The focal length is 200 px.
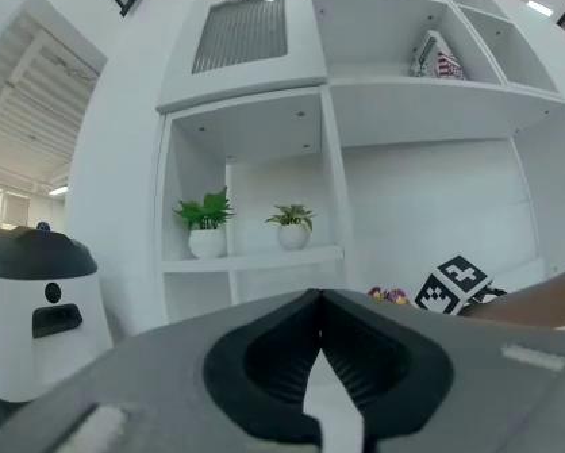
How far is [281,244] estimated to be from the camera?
0.382m

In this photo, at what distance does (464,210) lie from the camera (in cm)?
45.0

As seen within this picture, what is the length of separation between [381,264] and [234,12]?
28.11 inches

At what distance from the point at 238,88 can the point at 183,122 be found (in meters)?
0.117

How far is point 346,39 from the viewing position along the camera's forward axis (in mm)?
415

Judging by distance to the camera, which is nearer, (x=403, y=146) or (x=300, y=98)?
(x=300, y=98)

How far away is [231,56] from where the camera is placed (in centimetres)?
28.7

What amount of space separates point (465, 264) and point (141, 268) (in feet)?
2.700

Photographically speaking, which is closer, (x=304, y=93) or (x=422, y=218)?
(x=304, y=93)

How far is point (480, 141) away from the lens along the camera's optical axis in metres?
0.427

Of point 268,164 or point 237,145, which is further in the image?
point 268,164

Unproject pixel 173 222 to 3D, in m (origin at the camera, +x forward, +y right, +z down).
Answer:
(0.316, -0.174, -0.003)

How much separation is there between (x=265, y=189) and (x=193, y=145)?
0.826 ft

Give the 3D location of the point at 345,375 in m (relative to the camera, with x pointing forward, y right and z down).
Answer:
(0.094, 0.029, 0.079)

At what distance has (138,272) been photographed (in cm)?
63.1

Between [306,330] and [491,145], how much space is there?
2.583ft

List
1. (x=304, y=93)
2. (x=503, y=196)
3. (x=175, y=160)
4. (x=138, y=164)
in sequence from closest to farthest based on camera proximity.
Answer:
(x=304, y=93)
(x=175, y=160)
(x=503, y=196)
(x=138, y=164)

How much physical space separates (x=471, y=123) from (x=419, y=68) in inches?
9.12

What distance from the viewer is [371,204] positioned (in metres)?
0.509

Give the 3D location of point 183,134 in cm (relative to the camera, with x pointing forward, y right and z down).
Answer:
(33.6, -18.6, -16.0)

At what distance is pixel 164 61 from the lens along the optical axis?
646mm

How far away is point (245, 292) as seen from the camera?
58.2 centimetres

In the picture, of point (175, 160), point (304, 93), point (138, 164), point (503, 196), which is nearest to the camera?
point (304, 93)
